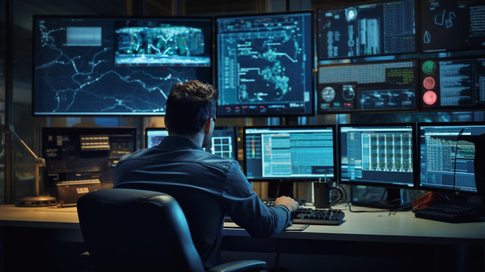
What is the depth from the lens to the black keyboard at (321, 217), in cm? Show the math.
Opposite edges: (291, 215), (343, 218)
Actual size across the line of sight: about 24.2 cm
Size in pixels = sqrt((343 - 291)^2 + (218 - 215)^2) = 52 px
Focal length: about 390 px
Depth = focal length * actual size / size in pixels = 390 * 24.2 / 52 = 181.5 cm
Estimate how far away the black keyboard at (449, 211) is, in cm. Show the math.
Opposite edges: (414, 212), (484, 212)
Actual size across the line of sight: about 33.3 cm
Size in pixels = 484 - 414 = 70 px
Depth = focal length * actual size / size in pixels = 390 * 33.3 / 70 = 185.5 cm
